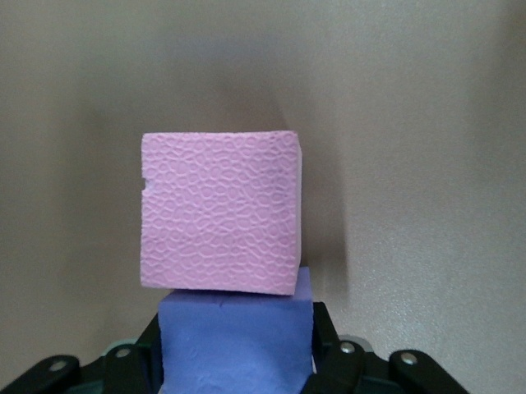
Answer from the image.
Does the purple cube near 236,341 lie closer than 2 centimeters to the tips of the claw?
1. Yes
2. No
2

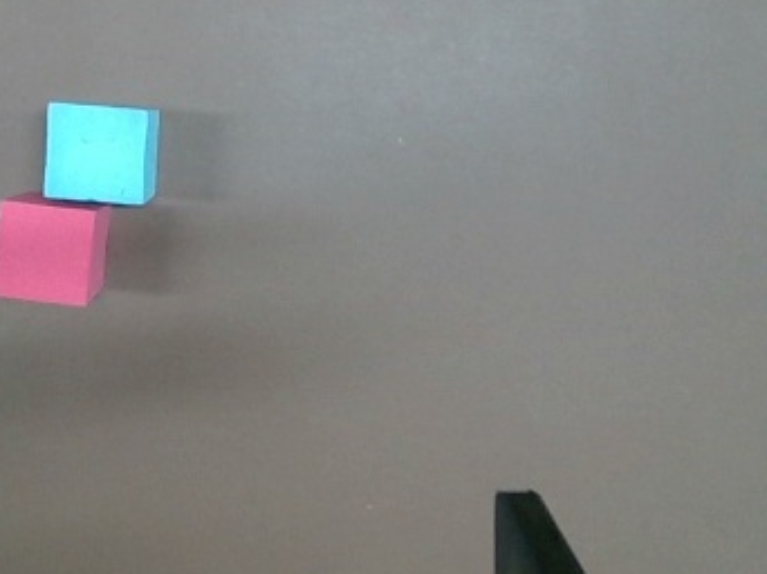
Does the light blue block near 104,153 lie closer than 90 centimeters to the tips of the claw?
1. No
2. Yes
2

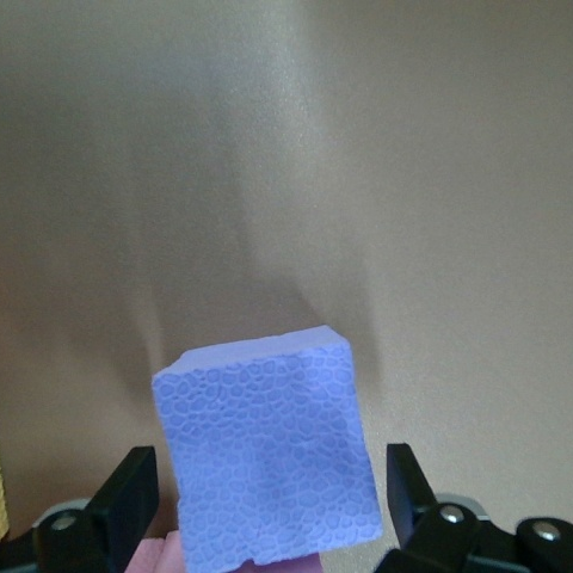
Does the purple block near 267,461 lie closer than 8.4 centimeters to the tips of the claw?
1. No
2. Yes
2

